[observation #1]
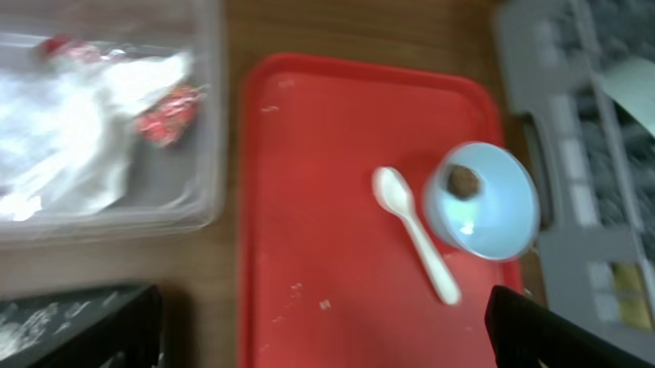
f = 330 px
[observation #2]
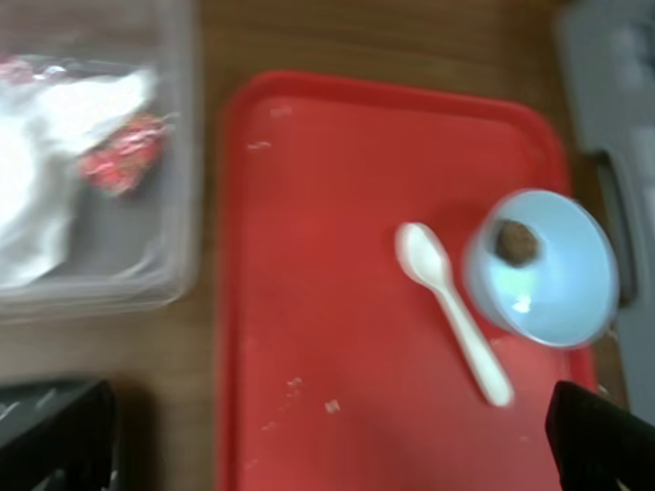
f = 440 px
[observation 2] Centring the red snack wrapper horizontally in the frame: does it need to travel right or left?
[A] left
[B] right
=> [B]
